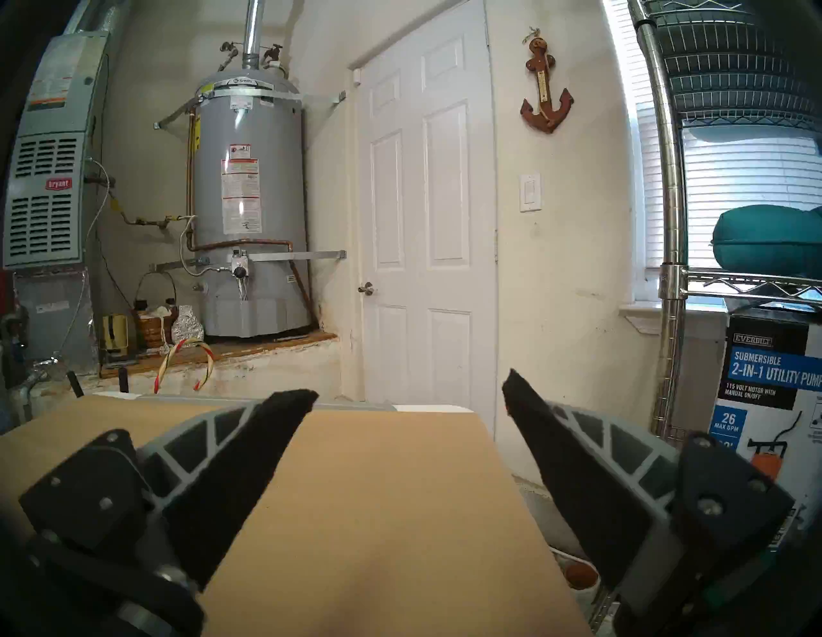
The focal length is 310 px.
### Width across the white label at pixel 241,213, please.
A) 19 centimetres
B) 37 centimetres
A

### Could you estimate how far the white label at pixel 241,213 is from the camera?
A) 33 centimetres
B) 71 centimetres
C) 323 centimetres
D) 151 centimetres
D

